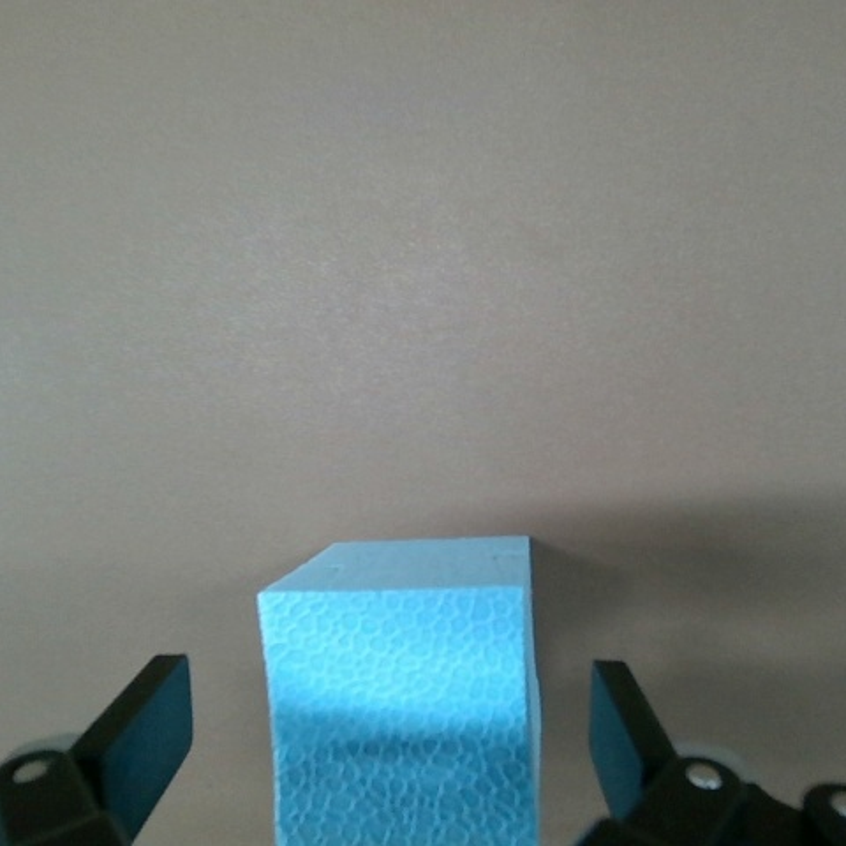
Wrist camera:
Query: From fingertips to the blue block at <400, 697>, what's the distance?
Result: 22 mm
